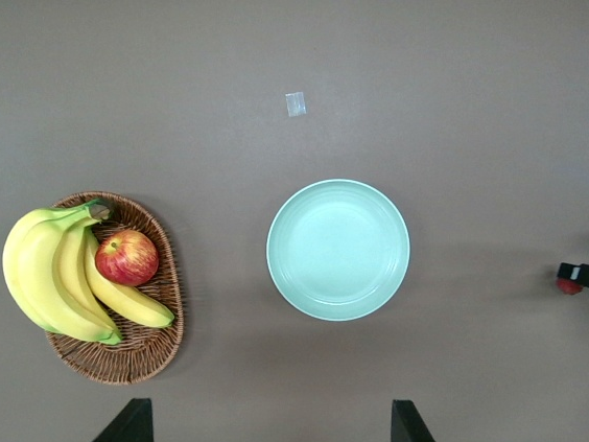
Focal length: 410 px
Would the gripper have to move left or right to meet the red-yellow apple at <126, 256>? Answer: left
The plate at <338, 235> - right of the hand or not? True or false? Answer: true
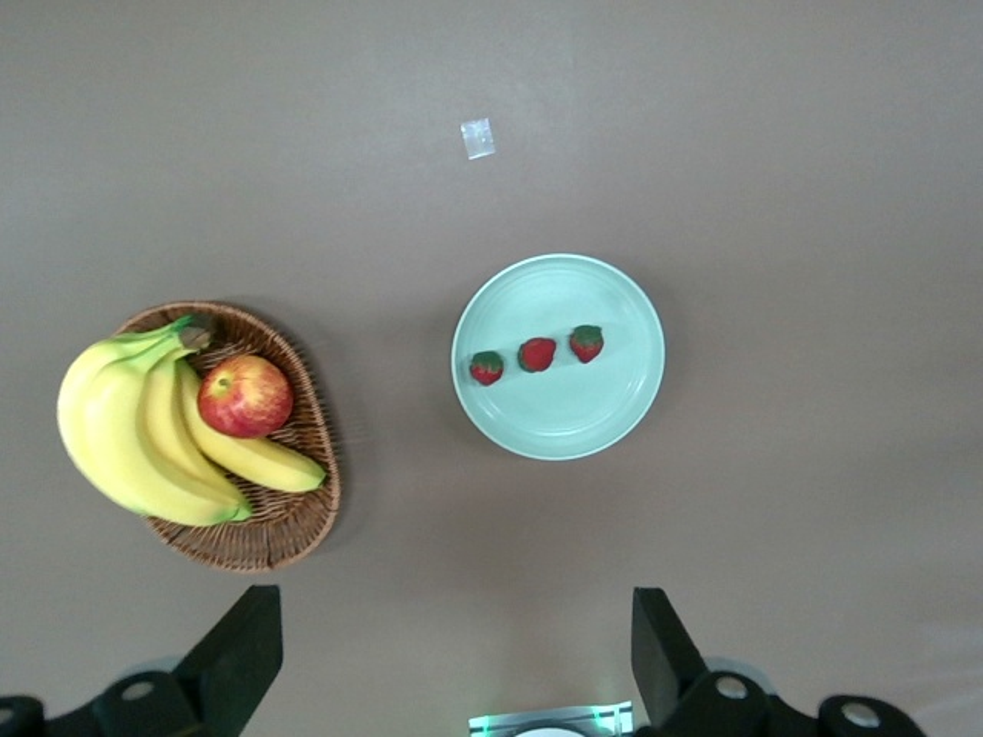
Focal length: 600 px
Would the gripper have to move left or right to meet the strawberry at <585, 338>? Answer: right
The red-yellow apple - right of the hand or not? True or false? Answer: false
